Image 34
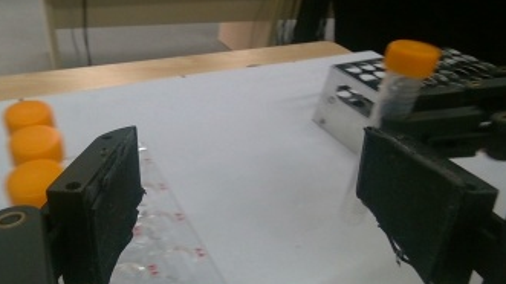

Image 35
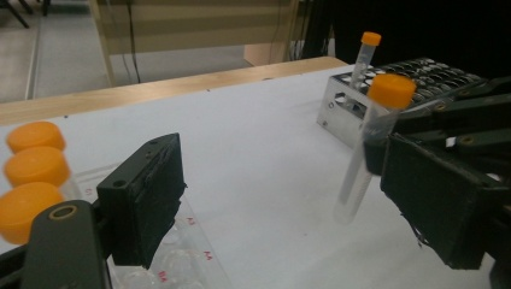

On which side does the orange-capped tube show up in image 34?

left

